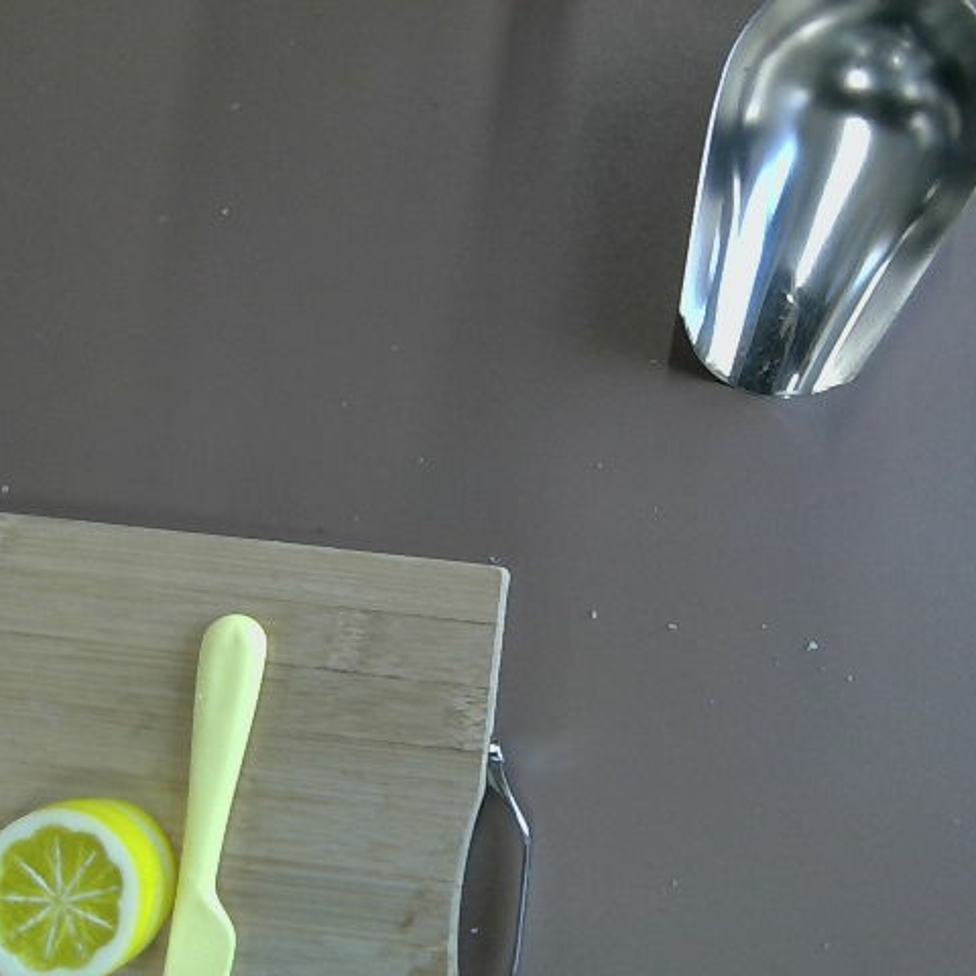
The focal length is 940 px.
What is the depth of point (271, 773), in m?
0.328
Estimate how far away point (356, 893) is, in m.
0.325
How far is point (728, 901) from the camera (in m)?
0.339
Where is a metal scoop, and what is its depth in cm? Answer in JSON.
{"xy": [840, 192], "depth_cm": 33.6}
